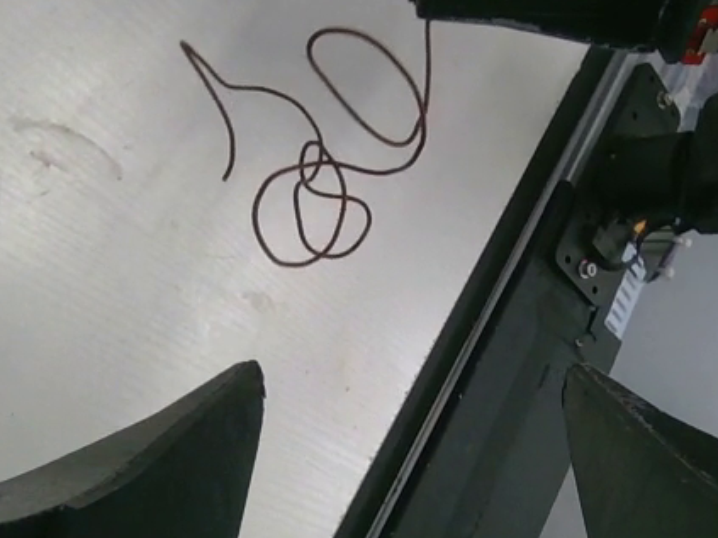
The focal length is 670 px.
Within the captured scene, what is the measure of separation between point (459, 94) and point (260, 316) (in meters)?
0.192

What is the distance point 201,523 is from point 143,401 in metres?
0.221

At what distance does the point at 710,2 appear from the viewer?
0.196m

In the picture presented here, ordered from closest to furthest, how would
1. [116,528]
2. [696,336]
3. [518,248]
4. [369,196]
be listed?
[116,528] < [369,196] < [518,248] < [696,336]

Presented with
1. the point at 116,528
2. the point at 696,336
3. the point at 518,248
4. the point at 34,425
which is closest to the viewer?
the point at 116,528

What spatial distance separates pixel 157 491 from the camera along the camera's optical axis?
3.64 inches

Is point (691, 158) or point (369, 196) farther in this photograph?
point (691, 158)

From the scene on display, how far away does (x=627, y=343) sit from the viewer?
0.531 meters

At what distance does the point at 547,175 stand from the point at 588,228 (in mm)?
52

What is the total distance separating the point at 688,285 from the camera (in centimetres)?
58.2

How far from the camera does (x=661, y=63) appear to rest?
0.547 m

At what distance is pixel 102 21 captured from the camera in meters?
0.305

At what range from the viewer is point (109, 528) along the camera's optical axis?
0.260 ft

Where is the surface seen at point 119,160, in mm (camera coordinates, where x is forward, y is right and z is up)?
(310, -106, 48)

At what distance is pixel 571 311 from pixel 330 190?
221 millimetres

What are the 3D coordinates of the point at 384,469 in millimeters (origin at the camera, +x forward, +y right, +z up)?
(399, 16, -121)

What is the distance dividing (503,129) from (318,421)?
8.97 inches

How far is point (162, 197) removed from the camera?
0.321 meters

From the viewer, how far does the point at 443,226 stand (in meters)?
0.419

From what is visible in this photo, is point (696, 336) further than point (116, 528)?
Yes

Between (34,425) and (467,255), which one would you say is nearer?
(34,425)

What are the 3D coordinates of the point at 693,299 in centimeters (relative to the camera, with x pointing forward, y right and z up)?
(58.8, 30.9, -2.8)

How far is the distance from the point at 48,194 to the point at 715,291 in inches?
22.47
